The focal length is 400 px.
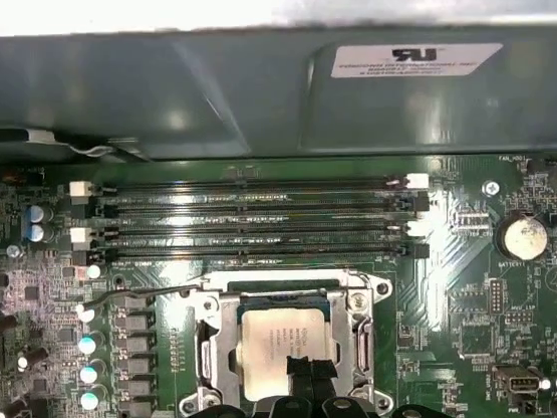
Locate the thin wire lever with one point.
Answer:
[146,293]

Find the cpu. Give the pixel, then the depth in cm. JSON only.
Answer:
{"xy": [272, 343], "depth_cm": 18.2}

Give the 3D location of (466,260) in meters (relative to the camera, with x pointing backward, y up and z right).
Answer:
(-0.188, -0.025, 0.091)

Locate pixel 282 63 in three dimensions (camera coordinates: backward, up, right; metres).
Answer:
(-0.082, 0.029, 0.001)

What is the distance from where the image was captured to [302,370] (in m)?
0.151

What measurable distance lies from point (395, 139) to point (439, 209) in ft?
0.163

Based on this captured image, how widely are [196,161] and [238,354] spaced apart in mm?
93

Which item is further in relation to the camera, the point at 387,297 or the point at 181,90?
the point at 387,297

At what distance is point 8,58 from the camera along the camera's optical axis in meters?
0.086

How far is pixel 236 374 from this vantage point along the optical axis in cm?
18.1

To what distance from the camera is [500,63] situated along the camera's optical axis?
82mm

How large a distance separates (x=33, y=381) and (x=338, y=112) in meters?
0.194

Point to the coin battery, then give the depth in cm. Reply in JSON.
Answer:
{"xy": [523, 236], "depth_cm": 18.1}

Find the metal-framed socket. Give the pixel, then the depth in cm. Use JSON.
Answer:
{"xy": [207, 345], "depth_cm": 18.1}

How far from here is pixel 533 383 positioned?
0.572ft

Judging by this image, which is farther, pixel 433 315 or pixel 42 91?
pixel 433 315

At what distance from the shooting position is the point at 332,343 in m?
0.182

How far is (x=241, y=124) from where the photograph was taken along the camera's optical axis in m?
0.136

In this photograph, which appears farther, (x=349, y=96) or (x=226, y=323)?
(x=226, y=323)

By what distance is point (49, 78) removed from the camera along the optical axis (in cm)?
9.6
